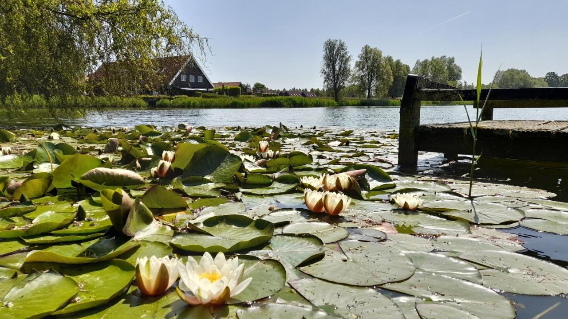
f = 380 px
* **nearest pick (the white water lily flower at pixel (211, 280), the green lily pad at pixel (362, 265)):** the white water lily flower
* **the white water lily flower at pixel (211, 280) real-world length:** 0.12 m
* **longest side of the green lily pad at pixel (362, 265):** 0.21 m
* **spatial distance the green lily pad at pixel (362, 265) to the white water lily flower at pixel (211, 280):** 0.28 m
